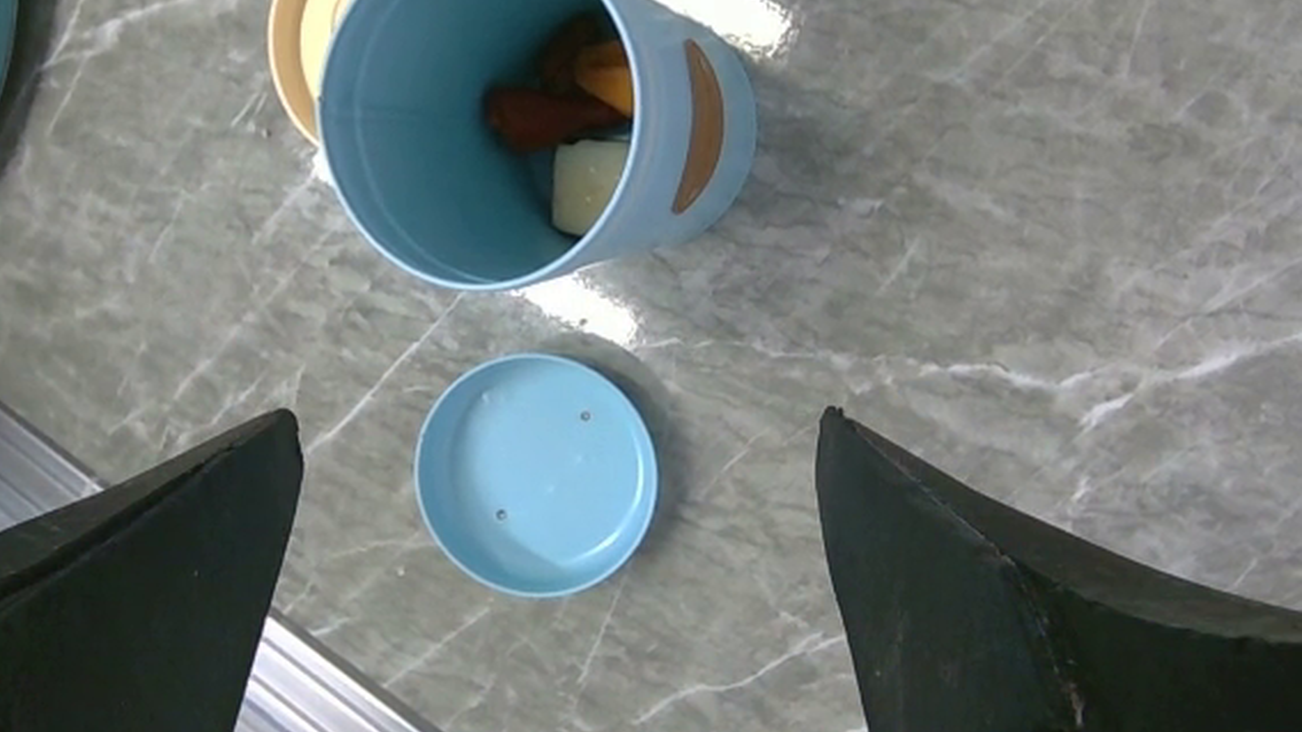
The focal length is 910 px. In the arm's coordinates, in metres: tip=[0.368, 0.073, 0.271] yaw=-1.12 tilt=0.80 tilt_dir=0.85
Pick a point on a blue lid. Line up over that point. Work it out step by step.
Blue lid: pixel (533, 464)
Spot straight below the gripper: (802, 277)
Offset right in the picture: about -0.120 m
Offset up in the picture: about -0.095 m
Picture right, in the arm's axes = (cos(yaw), sin(yaw)) = (cos(-1.12), sin(-1.12)) = (0.436, -0.900)
Picture up, in the arm's axes = (-sin(yaw), cos(yaw)) = (0.900, 0.436)
Move = offset right * picture right + offset up * picture up = -0.120 * (0.436, -0.900) + (-0.095) * (0.900, 0.436) = (-0.138, 0.067) m
Target = tip + move = (0.368, 0.073) + (-0.138, 0.067) = (0.230, 0.140) m
Distance to move = sqrt((-0.138)^2 + 0.067^2) = 0.153 m
Lined up before the move (within 0.02 m)? 0.153 >= 0.02, so no
